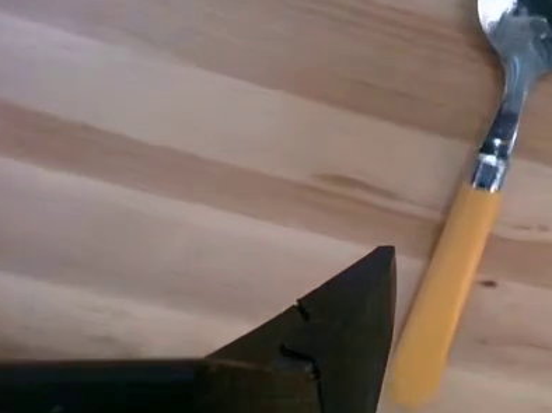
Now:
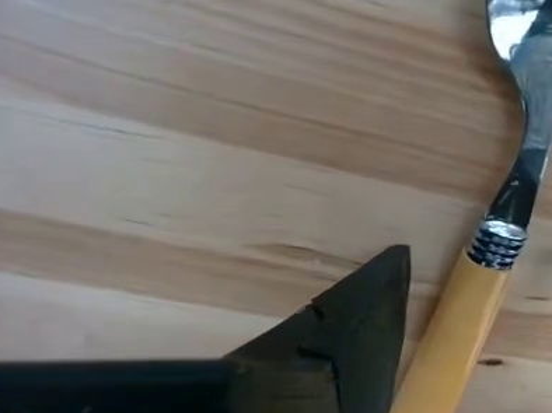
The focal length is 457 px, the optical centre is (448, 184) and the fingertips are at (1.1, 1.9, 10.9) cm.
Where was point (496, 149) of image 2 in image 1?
[484, 103]
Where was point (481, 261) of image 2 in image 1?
[477, 186]
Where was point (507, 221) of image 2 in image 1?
[495, 156]
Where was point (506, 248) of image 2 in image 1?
[495, 176]
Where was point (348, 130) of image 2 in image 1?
[382, 89]
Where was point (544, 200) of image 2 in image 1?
[522, 144]
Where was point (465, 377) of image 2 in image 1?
[460, 305]
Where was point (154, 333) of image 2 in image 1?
[247, 248]
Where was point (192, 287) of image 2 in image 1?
[276, 210]
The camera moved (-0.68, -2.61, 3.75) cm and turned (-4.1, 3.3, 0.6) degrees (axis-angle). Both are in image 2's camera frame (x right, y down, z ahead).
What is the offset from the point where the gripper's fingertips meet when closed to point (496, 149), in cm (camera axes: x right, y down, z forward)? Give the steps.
Match in image 1: (484, 103)
Lens distortion: small
Without the rotation = (484, 103) rotated by (4.1, -3.3, -0.6) degrees = (457, 69)
Disparity in y = 69 - 149 = -80 px
Pixels from centre = 69 - 184 = -115 px
Depth = (focal length * move down - pixels from centre * move ahead) / disparity = (457 * (-2.61) - (-115) * 3.75) / (-80) = (-1192.77 - (-431.25)) / (-80) = -761.52 / (-80) = 9.5 cm
Right of the camera = (x - centre x) * depth / focal length = (496 - 448) * 9.5 / 457 = 1.0 cm
Down from the camera = (y - centre y) * depth / focal length = (149 - 184) * 9.5 / 457 = -0.7 cm
From the fingertips = (right, down, depth) - fingertips = (1.0, -0.7, 9.5) - (1.1, 1.9, 10.9) = (-0.1, -2.6, -1.4) cm
Would the fingertips close on that exact spot? no
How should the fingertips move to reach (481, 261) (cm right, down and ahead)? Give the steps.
Match in image 1: (477, 186)
Lens distortion: small
Without the rotation = (477, 186) rotated by (4.1, -3.3, -0.6) degrees = (451, 153)
Disparity in y = 153 - 261 = -108 px
Pixels from centre = 153 - 184 = -31 px
Depth = (focal length * move down - pixels from centre * move ahead) / disparity = (457 * (-2.61) - (-31) * 3.75) / (-108) = (-1192.77 - (-116.25)) / (-108) = -1076.52 / (-108) = 10.0 cm
Right of the camera = (x - centre x) * depth / focal length = (481 - 448) * 10.0 / 457 = 0.7 cm
Down from the camera = (y - centre y) * depth / focal length = (261 - 184) * 10.0 / 457 = 1.7 cm
From the fingertips = (right, down, depth) - fingertips = (0.7, 1.7, 10.0) - (1.1, 1.9, 10.9) = (-0.4, -0.2, -0.9) cm
Would the fingertips close on that exact spot? yes
